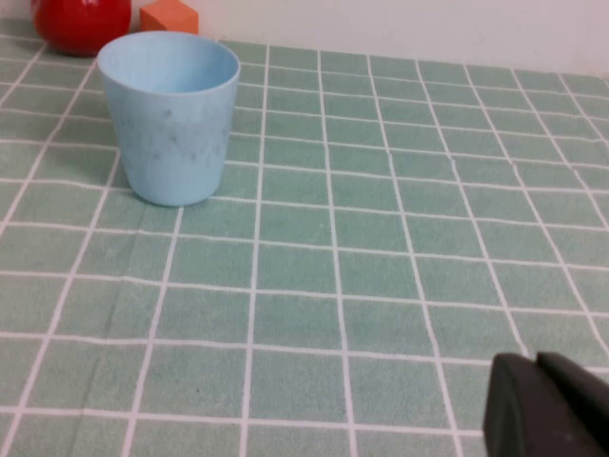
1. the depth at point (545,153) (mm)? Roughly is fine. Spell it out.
four hundred ninety-four millimetres
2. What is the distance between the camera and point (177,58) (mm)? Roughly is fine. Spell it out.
three hundred sixty-six millimetres
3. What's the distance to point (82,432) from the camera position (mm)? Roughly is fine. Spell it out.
two hundred fifty-one millimetres
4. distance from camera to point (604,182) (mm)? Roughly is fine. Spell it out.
four hundred seventy millimetres
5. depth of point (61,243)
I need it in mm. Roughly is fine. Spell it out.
three hundred thirty-six millimetres
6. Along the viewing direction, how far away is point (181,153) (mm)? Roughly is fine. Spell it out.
three hundred thirty-eight millimetres
